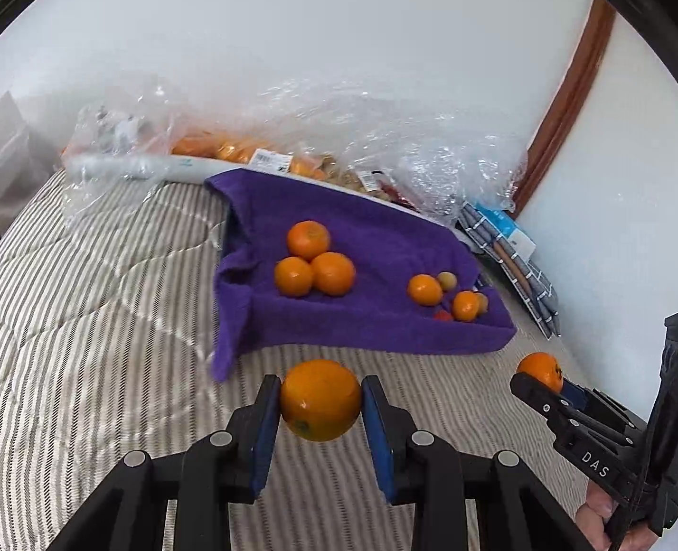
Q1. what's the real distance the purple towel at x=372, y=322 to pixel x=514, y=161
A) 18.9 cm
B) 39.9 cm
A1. B) 39.9 cm

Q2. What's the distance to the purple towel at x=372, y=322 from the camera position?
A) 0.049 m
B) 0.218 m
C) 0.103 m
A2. B) 0.218 m

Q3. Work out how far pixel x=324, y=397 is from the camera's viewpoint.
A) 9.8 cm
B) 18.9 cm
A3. A) 9.8 cm

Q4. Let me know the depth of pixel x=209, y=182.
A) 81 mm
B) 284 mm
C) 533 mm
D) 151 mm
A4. B) 284 mm

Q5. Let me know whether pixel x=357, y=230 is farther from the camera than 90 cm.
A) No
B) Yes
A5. A) No

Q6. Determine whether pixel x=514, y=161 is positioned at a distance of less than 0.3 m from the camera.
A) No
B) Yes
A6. A) No

